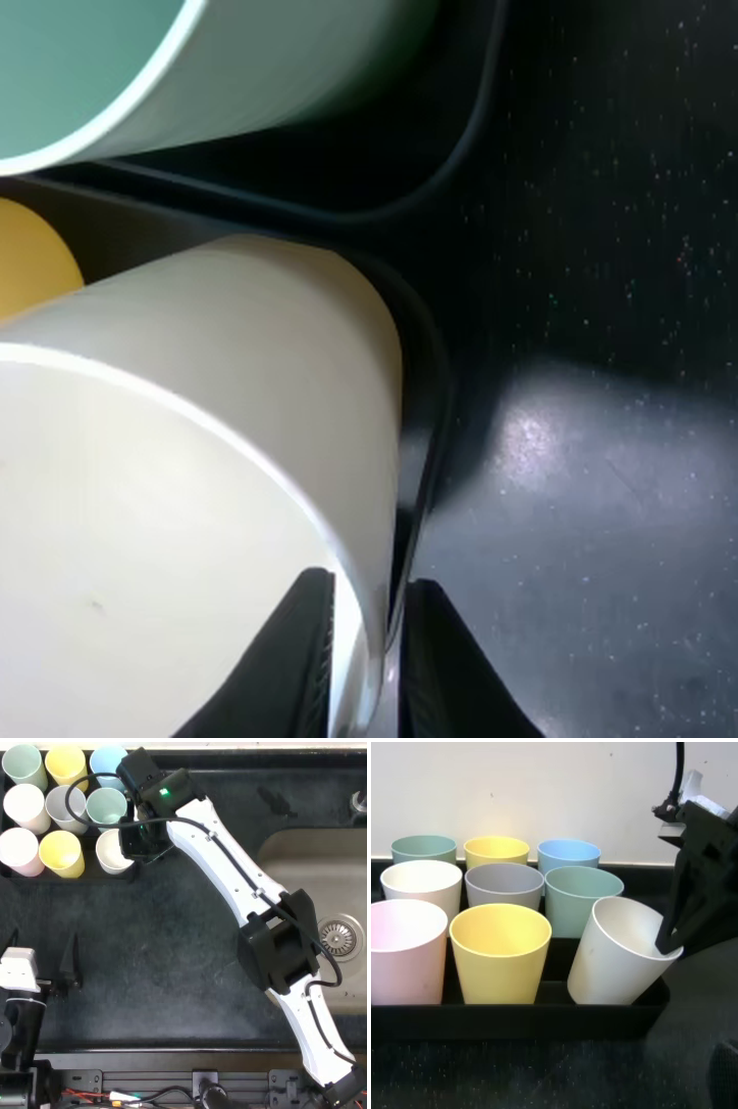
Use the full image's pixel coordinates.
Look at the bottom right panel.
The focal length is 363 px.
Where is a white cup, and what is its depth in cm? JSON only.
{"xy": [616, 954], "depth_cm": 25.2}
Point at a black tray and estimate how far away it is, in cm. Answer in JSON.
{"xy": [503, 1015], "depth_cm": 26.9}
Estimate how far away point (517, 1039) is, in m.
0.289
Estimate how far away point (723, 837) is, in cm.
21.1
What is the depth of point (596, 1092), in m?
0.255
